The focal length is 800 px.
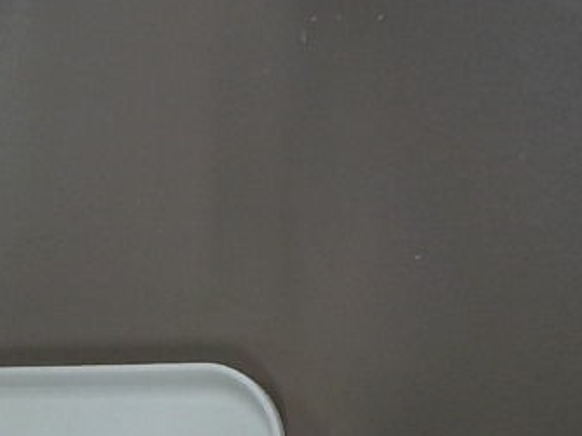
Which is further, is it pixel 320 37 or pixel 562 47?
pixel 320 37

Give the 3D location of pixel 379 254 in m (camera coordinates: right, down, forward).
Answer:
(0.036, 0.015, 0.322)

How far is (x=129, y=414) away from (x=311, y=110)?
0.152m

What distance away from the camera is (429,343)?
1.004 feet

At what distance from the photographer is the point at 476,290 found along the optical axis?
303 millimetres

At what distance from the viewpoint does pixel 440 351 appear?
30.4cm

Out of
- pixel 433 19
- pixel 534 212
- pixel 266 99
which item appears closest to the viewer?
pixel 534 212

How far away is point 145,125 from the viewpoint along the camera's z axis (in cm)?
37.7

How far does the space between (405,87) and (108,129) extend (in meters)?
0.141

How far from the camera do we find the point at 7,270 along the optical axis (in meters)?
0.391

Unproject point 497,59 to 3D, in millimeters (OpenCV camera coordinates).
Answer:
(82, -63, 318)

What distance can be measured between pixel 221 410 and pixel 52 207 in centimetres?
12.9

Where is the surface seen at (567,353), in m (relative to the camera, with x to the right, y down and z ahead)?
(0.102, 0.050, 0.285)

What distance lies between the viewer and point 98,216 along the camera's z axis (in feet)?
1.238

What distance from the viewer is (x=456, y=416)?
0.296 metres

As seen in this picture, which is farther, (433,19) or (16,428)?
(16,428)

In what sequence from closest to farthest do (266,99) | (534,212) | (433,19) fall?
1. (534,212)
2. (433,19)
3. (266,99)

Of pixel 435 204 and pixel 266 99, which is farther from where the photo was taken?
pixel 266 99

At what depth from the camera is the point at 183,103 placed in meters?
0.372

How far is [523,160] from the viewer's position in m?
0.306

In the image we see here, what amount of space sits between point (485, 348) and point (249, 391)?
0.317 feet

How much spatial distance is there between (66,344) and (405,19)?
0.673ft

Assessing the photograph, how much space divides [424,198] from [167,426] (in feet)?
0.472
